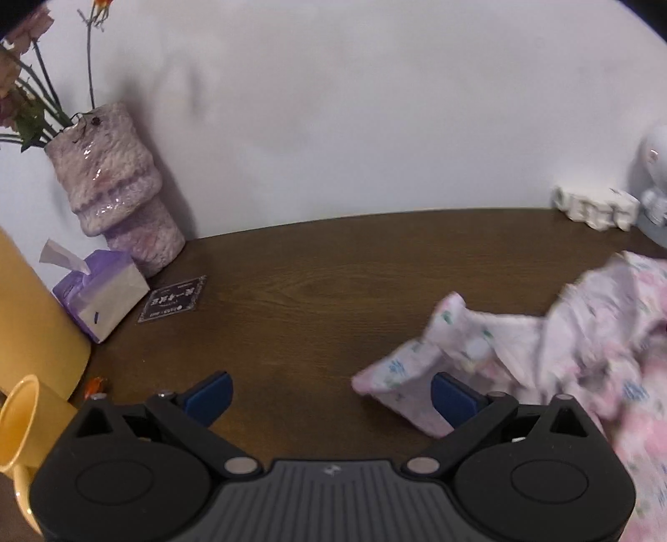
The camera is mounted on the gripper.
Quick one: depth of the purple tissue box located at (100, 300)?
28.6 centimeters.
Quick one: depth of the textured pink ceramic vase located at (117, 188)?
29.4 centimeters.
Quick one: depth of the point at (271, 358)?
21.6 centimeters.
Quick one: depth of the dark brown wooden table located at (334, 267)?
27.4 centimeters.
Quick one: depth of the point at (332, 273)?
26.8 centimeters.
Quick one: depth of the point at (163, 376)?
22.6 centimeters.
